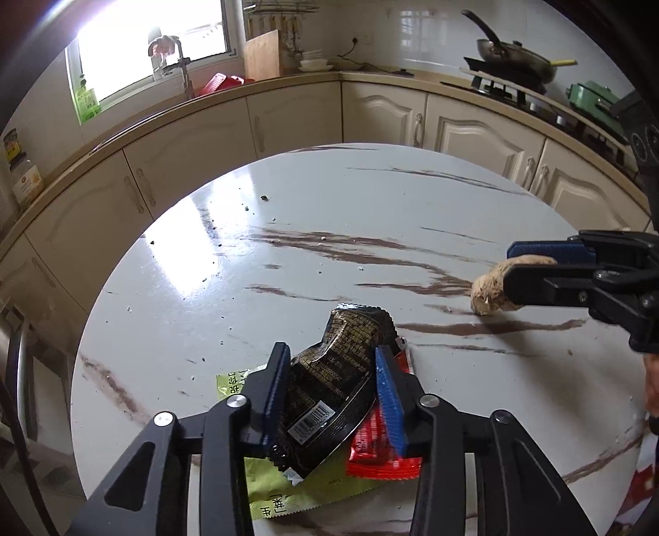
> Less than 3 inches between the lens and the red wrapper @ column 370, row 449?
No
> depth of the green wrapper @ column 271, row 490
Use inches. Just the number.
3.3
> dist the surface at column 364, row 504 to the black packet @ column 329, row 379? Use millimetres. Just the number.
65
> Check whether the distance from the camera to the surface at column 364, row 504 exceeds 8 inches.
No
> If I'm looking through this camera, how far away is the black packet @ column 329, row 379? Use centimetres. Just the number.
10.7
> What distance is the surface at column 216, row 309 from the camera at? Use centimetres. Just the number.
16.1
